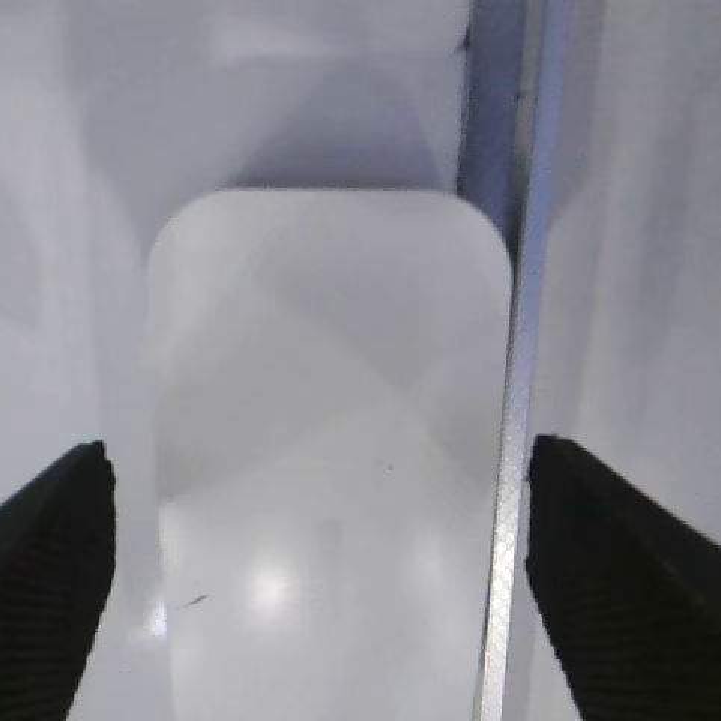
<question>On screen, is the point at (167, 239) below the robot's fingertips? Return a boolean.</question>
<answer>false</answer>
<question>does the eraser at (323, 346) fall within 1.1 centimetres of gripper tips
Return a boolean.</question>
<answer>false</answer>
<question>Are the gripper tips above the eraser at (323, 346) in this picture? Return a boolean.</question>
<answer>false</answer>
